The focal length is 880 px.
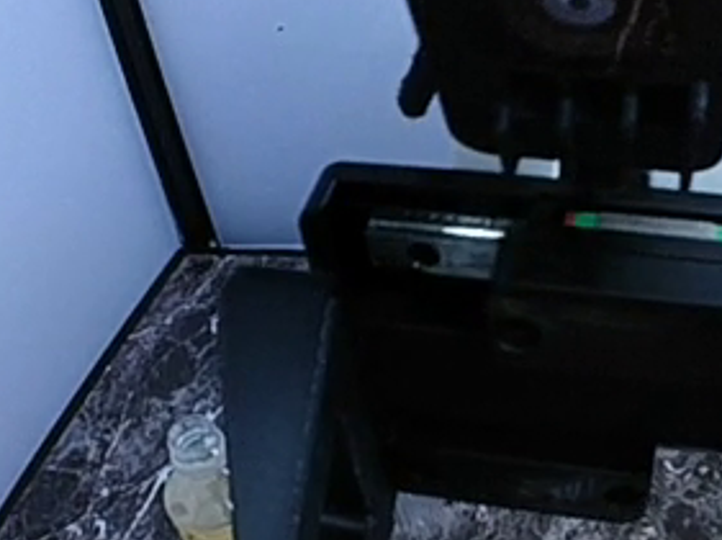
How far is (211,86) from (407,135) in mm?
223

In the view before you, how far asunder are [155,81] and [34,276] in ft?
0.882

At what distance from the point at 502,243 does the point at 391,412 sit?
0.044m

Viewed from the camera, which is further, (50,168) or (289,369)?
(50,168)

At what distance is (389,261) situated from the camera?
0.151 meters

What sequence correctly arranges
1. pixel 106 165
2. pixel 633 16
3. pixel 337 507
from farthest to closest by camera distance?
pixel 106 165 > pixel 337 507 > pixel 633 16

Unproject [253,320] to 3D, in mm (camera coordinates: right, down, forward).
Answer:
(-17, 8, 135)

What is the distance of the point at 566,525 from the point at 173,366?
1.365 feet

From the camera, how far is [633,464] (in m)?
0.154

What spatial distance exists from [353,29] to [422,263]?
2.423ft

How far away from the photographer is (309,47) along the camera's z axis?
0.872 metres

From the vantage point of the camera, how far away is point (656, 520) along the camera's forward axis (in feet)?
1.881

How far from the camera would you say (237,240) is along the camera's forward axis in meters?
1.066

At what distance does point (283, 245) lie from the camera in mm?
1051

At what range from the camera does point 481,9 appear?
0.096m

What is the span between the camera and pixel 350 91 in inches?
34.98

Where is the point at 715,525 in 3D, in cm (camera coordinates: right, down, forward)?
(24.2, 17.7, 55.6)

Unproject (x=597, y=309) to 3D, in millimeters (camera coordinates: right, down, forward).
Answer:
(35, 6, 128)

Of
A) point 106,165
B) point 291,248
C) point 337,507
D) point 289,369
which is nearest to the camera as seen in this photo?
point 289,369

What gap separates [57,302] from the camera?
2.733 ft

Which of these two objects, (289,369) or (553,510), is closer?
(289,369)

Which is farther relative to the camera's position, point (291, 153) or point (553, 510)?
point (291, 153)
